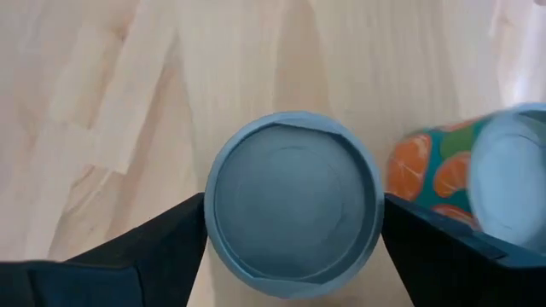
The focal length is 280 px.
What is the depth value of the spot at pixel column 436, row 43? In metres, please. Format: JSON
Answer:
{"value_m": 0.181}
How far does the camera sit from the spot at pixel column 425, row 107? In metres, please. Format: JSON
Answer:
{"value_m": 0.178}
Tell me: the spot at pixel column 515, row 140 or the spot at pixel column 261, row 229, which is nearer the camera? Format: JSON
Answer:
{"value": "spot at pixel column 261, row 229"}
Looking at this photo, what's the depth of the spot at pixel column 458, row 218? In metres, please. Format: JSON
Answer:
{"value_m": 0.121}
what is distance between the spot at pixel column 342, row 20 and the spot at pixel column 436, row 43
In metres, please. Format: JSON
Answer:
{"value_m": 0.067}
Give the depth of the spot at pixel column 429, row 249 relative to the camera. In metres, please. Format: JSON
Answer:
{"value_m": 0.077}
